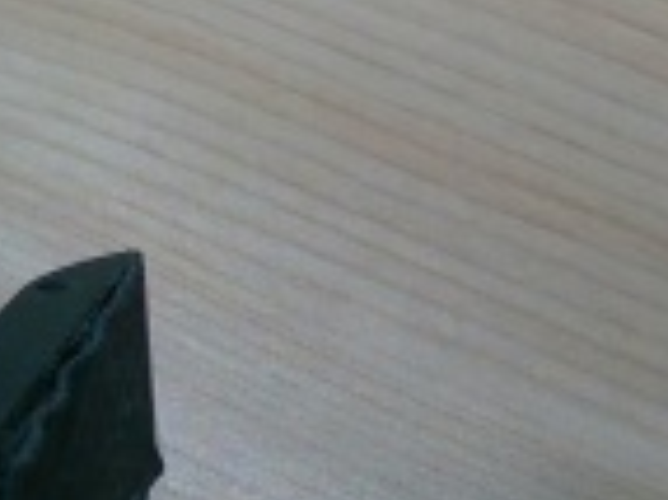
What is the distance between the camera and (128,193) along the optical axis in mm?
153

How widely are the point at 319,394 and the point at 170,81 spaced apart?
0.060 m

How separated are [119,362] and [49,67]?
91 mm

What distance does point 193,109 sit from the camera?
161mm

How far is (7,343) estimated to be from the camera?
0.260 ft

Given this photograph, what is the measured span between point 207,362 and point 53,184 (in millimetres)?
38

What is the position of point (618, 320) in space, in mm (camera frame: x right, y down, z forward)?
(40, 10, 140)

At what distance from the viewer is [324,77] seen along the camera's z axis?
0.164 metres

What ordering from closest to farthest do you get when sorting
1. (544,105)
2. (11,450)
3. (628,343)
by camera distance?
(11,450) < (628,343) < (544,105)

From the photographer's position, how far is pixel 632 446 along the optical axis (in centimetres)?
13.1

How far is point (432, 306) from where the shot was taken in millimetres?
142

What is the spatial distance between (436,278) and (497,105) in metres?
0.034

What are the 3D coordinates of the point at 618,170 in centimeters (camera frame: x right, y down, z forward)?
(4.4, -1.2, 15.4)

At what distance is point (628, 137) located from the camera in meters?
0.157

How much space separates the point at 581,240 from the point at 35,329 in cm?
8.9

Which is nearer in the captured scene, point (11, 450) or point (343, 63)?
point (11, 450)

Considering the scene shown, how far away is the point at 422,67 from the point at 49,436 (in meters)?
0.108

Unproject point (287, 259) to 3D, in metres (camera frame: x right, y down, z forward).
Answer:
(-0.006, 0.001, 0.146)

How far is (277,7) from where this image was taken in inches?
6.80

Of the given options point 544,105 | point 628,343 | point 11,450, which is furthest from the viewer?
point 544,105

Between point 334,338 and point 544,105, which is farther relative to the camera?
point 544,105

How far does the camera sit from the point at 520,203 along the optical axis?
0.495ft

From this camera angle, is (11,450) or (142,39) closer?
(11,450)
